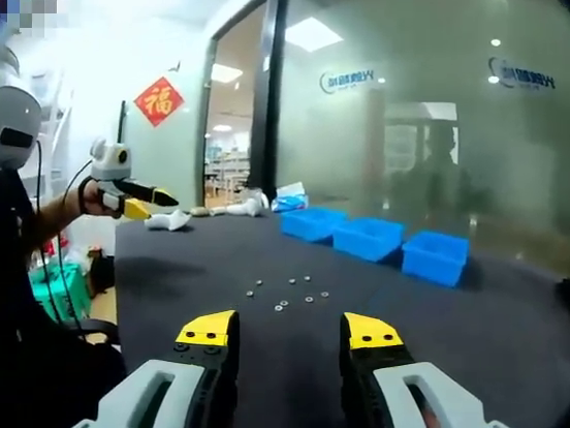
**Question:** Report the depth value at point column 242, row 345.
**Answer:** ~18 cm.

**Question:** between point column 218, row 48 and point column 326, row 204 which is further from camera
**Answer:** Point column 218, row 48.

**Question:** Am I right that point column 170, row 342 is closer to the camera than point column 393, row 74, or not?
**Answer:** Yes.

**Question:** How far does the camera sit from point column 421, row 165?
**Answer:** ~54 cm.

